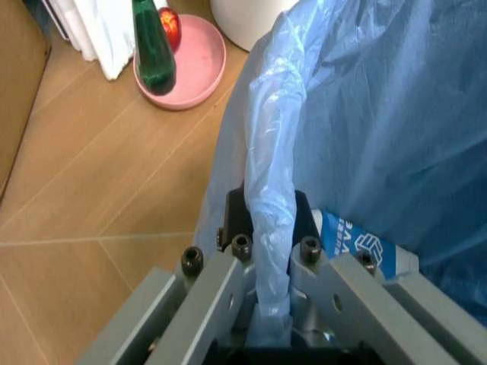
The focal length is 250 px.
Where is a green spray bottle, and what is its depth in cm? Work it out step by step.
Position in the image: (154, 53)
Endpoints: (135, 48), (170, 46)
Span in the image = sqrt((170 - 135)^2 + (48 - 46)^2) = 35 px
Real span: about 6.8 cm
Depth = focal length * real span / span in the image = 250 * 6.8 / 35 = 48.6 cm
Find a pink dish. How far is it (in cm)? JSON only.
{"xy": [200, 73], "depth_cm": 57.5}
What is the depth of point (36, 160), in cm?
49.1
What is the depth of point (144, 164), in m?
0.50
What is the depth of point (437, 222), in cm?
21.5
